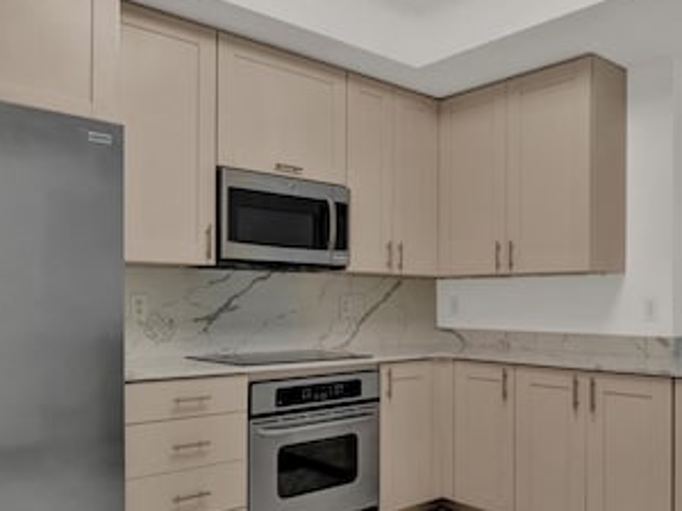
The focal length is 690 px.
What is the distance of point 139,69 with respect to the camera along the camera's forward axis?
2.84 metres

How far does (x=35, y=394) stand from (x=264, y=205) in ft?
4.48

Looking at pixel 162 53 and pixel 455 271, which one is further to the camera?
pixel 455 271

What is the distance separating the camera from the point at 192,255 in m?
2.98

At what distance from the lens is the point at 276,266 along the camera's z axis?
10.8 ft

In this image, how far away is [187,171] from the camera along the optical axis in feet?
9.74

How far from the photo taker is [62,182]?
2.26m

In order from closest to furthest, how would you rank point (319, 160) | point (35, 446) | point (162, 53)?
point (35, 446), point (162, 53), point (319, 160)

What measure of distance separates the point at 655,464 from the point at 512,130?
71.0 inches

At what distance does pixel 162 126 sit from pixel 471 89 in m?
1.82

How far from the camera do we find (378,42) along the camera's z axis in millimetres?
3379

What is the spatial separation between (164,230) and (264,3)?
1.02 m

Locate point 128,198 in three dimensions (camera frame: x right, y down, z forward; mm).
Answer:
(-844, -219, 2800)

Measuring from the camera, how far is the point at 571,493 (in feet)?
10.0

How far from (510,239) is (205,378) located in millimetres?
1785

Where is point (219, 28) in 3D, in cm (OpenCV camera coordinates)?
(-53, -98, 311)

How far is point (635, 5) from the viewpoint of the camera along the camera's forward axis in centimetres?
274

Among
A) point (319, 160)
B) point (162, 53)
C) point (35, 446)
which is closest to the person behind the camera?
point (35, 446)

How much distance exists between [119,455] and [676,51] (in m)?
2.95

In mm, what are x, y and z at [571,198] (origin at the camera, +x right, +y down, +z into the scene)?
(1125, -270, 3357)

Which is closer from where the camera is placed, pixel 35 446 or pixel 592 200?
pixel 35 446

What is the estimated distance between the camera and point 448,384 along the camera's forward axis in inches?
143

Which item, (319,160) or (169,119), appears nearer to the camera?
(169,119)
